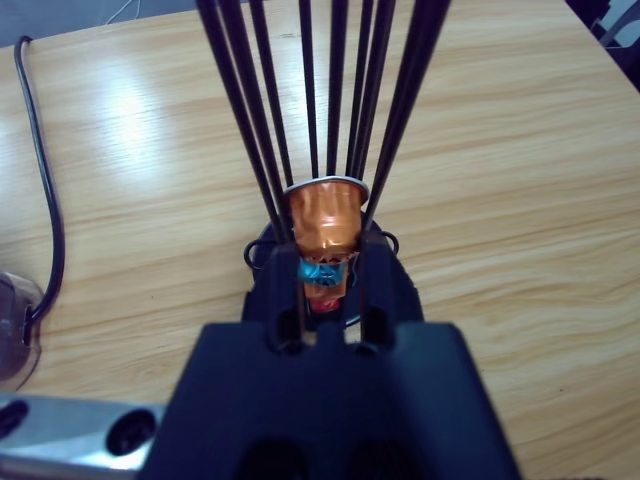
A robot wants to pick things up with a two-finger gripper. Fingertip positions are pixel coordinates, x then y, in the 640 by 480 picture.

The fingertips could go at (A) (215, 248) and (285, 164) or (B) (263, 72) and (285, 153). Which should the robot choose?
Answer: B

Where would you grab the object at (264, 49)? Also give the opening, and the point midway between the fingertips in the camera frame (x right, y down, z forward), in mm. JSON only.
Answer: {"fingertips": [[245, 123], [308, 114]], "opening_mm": 28, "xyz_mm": [-23, -59, 130]}

